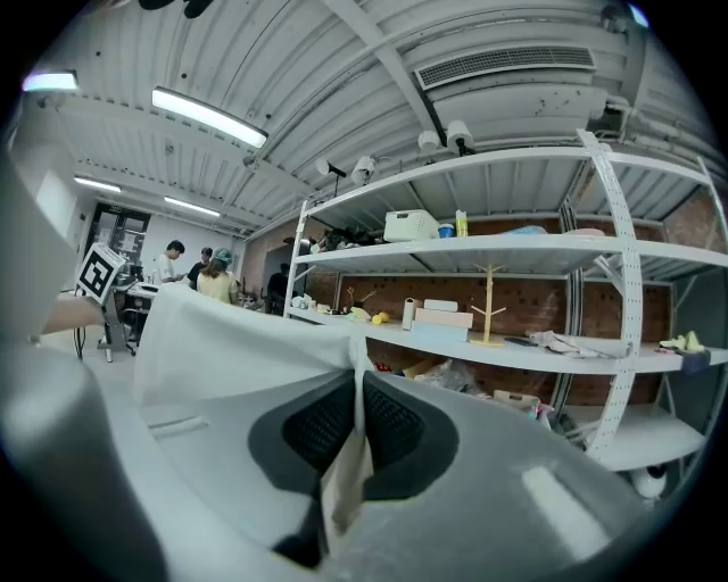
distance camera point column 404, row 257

0.90m

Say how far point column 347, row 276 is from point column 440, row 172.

1.31m

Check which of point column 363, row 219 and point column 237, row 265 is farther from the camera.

point column 237, row 265

